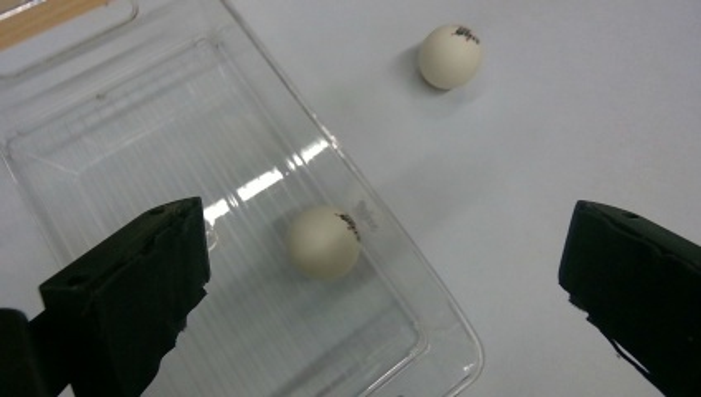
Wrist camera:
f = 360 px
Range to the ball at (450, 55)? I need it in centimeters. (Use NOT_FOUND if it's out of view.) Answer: ~21.5 cm
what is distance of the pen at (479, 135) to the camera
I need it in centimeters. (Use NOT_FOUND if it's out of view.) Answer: NOT_FOUND
